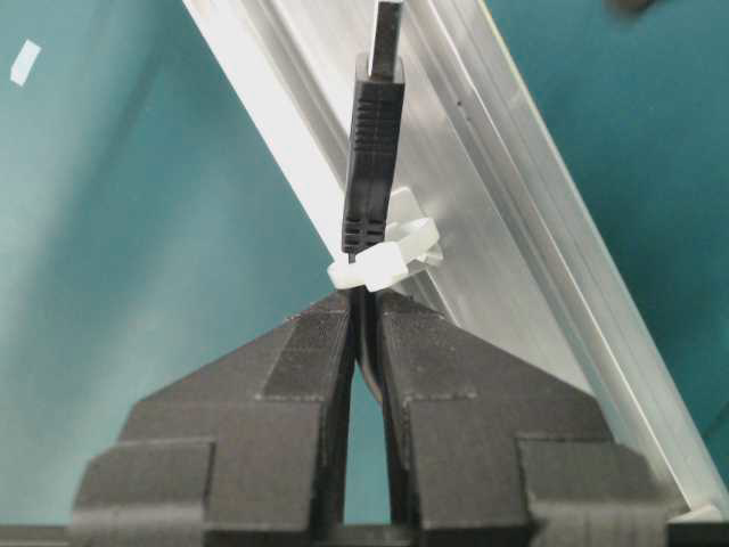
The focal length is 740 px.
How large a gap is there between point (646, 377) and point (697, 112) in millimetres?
71

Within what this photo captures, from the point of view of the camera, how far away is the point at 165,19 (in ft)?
0.647

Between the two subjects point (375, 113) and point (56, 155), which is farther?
point (56, 155)

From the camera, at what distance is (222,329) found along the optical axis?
22.0 cm

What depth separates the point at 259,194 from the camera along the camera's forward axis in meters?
0.208

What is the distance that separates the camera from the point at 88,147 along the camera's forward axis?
208mm

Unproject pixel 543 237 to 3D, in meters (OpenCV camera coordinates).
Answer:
(0.046, -0.012, 0.188)

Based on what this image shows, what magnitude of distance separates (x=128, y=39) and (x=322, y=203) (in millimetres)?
71

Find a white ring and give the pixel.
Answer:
[387,256]

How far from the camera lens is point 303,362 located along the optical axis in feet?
0.335

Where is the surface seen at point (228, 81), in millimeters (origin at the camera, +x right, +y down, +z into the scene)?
(-36, -55, 200)

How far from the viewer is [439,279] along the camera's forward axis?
0.193 metres

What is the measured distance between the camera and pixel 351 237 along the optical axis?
5.99 inches

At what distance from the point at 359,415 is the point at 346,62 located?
0.341 ft

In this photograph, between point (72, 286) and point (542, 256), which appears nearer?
point (542, 256)

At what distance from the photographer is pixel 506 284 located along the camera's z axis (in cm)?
19.2

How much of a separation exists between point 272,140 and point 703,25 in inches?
4.45

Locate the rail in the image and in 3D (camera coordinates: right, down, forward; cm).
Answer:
(535, 239), at (4.4, -1.1, 18.8)

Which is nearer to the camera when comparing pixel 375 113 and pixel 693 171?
pixel 375 113
